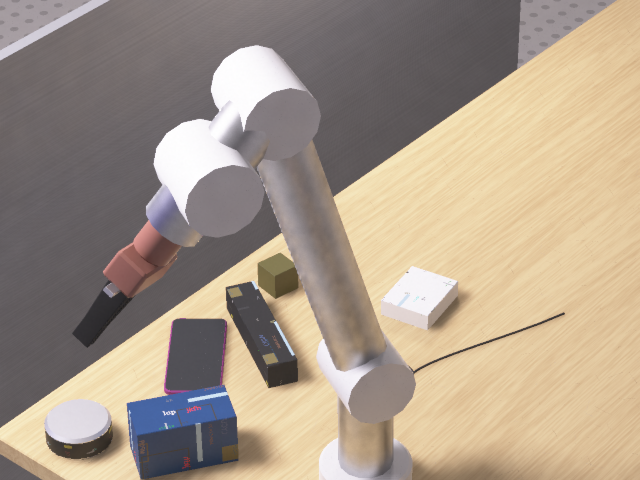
The actual distance between the box at <182, 431> and the can at <78, 429> is close to 0.14 m.
The depth of the point at <410, 269> is 2.99 m.
The phone at <195, 354> has a depth from the camera of 2.87 m.
